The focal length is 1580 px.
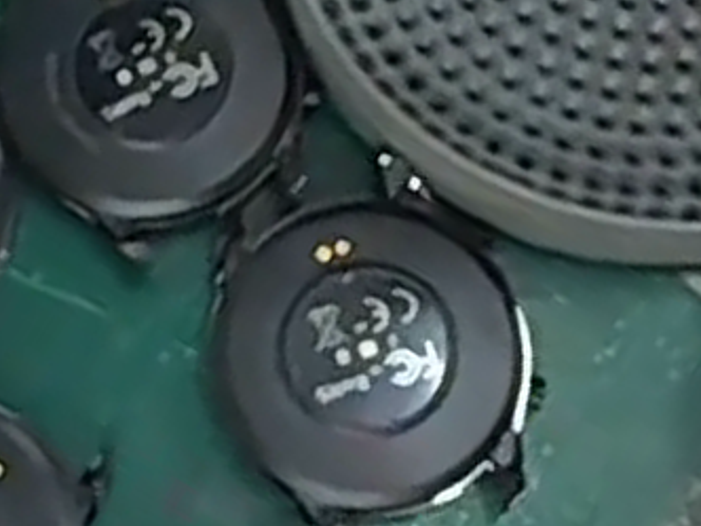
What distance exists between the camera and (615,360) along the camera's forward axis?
9.33 inches

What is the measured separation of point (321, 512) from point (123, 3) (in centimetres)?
8.1

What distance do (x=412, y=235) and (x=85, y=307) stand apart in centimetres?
5.0

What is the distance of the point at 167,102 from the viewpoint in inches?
9.14

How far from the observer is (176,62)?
23.3 centimetres

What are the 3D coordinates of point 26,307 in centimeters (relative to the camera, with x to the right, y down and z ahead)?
(-4.8, 0.7, 23.3)

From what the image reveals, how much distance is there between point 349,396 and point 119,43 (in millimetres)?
62

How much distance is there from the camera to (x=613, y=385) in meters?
0.24

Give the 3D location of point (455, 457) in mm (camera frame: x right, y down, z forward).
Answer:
(14, 27, 223)

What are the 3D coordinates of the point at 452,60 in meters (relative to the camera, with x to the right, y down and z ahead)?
(0.015, -0.030, 0.240)

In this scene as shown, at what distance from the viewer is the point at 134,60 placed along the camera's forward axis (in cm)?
23.3

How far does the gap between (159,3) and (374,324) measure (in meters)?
0.06

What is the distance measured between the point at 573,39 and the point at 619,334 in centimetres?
4.5

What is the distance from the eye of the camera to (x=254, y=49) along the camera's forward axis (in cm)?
23.7

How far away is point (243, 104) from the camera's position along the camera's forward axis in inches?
9.22

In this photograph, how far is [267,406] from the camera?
0.22 meters

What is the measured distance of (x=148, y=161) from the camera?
0.23 meters

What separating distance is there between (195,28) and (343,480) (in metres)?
0.07
